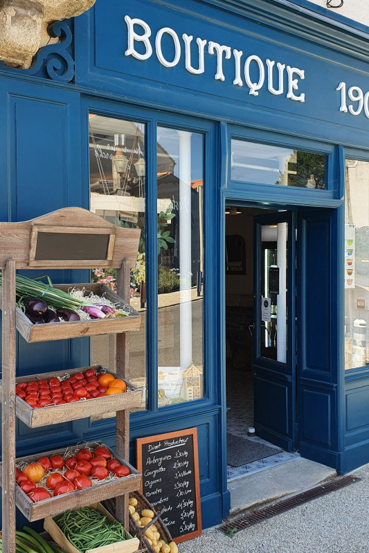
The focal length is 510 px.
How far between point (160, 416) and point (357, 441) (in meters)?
2.66

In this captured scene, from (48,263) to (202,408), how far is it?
6.88ft

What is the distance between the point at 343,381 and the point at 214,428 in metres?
1.76

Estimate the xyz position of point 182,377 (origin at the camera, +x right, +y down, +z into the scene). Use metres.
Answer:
(-0.02, 0.85, 4.32)

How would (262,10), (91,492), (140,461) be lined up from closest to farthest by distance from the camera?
(91,492) → (140,461) → (262,10)

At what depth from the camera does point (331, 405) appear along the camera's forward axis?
5.41 m

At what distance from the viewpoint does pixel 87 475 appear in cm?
288

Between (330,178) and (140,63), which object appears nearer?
(140,63)

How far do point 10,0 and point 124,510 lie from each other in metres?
3.01

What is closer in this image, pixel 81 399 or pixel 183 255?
pixel 81 399

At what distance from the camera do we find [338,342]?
17.5ft

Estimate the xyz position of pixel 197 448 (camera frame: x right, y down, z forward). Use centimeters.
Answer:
(11, 140, 416)

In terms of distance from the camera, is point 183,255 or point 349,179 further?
point 349,179

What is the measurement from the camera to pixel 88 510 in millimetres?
3172

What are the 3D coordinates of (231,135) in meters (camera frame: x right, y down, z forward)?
(0.41, -1.23, 4.46)

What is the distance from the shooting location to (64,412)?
2.63m

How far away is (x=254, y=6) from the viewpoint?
14.6 feet

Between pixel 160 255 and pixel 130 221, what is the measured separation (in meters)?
0.39

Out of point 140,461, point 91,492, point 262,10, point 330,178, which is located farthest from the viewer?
point 330,178

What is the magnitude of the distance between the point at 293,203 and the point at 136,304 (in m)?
1.98

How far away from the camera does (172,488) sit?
3947 millimetres

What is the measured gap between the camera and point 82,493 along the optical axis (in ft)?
8.81

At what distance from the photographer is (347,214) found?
568 cm
